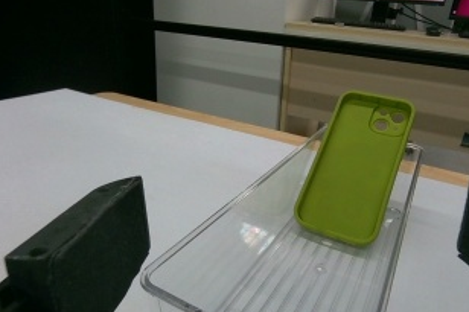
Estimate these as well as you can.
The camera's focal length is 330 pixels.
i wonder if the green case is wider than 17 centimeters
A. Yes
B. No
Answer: B. No
